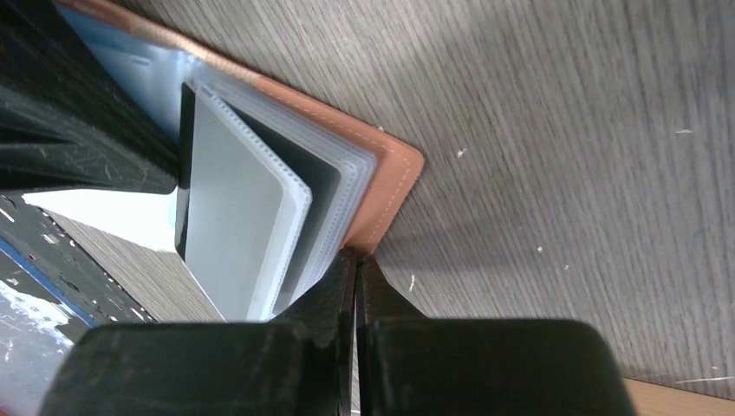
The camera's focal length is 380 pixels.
How far into the scene is the spot at 126,49, counting from the camera? Tell me briefly.
=> Roughly 0.120 meters from the viewpoint.
For the spot at 186,89 and the spot at 467,290, which is farther from the camera? Answer in a sentence.
=> My answer is the spot at 467,290.
What's the depth of the spot at 442,57 in this frame? Tell me briefly.
=> Maybe 0.101 meters.
What's the straight distance from the spot at 186,19 over to the spot at 217,37? Answer in a sentence.
=> The distance is about 0.011 meters.
What is the depth value of the spot at 640,95? Tell me briefly.
=> 0.093 meters from the camera.
In this picture, how far from the camera is the spot at 217,37? Tell me briefly.
=> 0.115 meters from the camera.
What's the distance from my viewpoint to the spot at 186,19? Tell me briefly.
=> Looks like 0.115 meters.
